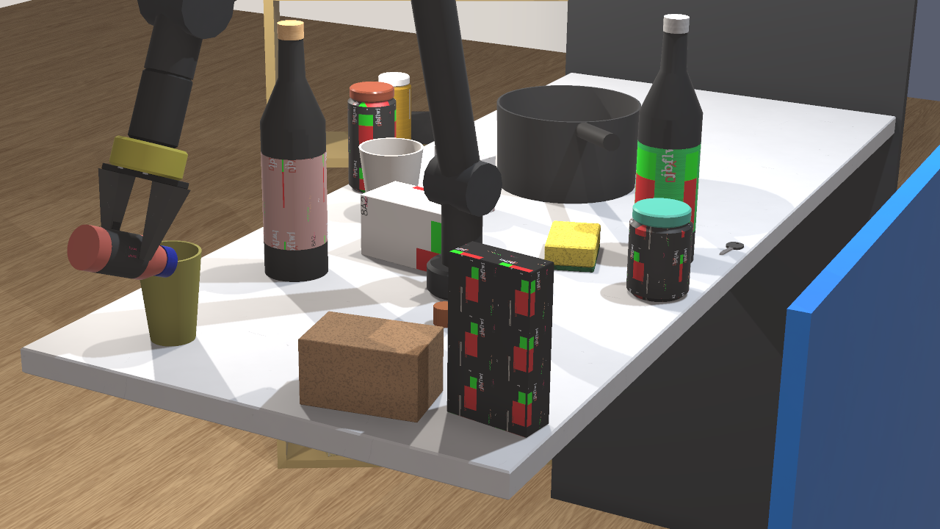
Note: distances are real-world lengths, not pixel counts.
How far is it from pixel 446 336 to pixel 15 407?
6.710ft

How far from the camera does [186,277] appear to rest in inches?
67.89

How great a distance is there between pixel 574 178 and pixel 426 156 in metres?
0.30

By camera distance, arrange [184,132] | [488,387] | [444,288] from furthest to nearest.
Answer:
[184,132]
[444,288]
[488,387]

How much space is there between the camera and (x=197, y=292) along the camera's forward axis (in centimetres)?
175.3

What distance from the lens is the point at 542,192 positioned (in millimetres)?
2227

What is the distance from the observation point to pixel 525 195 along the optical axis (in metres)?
2.24

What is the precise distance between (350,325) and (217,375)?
0.16 meters

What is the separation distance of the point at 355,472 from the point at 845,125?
1.26 meters

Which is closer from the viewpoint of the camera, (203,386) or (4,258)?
(203,386)

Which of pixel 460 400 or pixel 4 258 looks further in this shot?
pixel 4 258

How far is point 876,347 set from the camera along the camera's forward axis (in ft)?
5.07

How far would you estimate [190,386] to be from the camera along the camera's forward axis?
5.437ft

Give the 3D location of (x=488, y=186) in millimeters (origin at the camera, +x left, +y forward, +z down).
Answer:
(-21, 1857, -88)

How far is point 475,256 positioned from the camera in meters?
1.54

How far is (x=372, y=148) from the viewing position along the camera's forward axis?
85.04 inches

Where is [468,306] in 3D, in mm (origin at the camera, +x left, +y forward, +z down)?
(1, 1555, 39)
